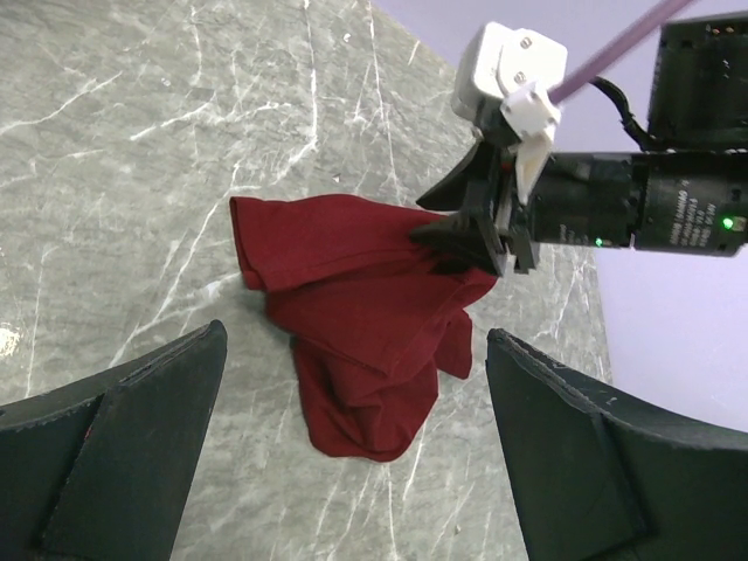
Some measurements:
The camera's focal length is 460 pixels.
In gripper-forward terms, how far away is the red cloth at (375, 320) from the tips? Around 12.1 centimetres.
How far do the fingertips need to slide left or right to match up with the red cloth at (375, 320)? Right by 0.7 centimetres.
